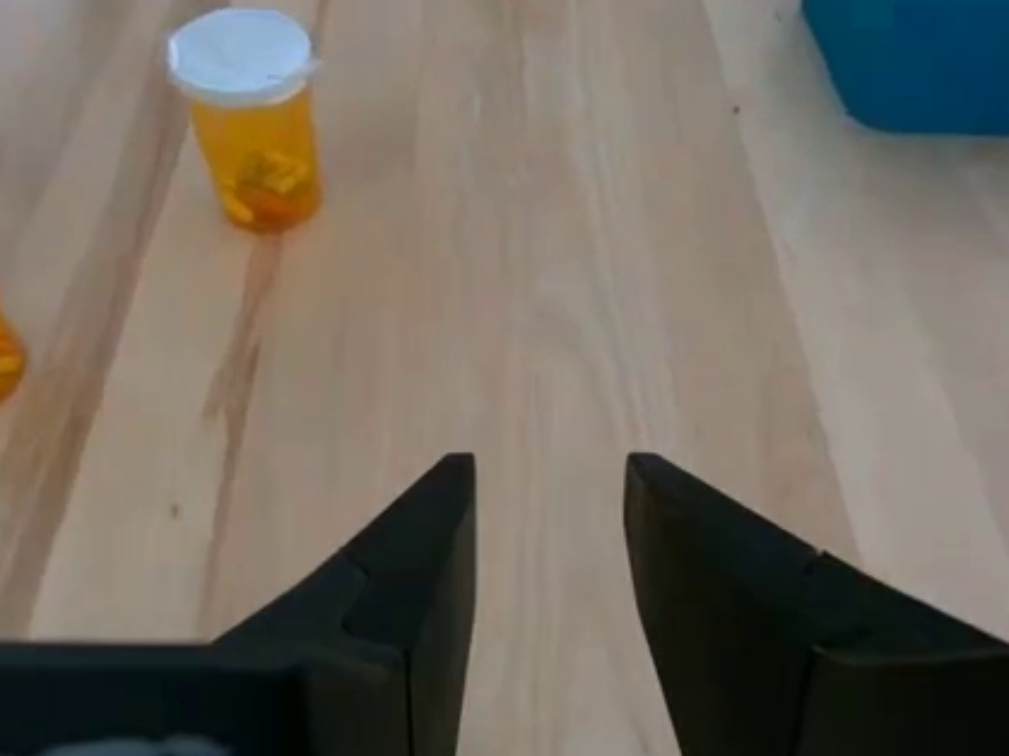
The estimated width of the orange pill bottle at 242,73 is 4.0 centimeters.
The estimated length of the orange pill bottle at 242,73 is 7.6 centimeters.
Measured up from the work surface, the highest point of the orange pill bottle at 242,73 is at 6.6 centimeters.
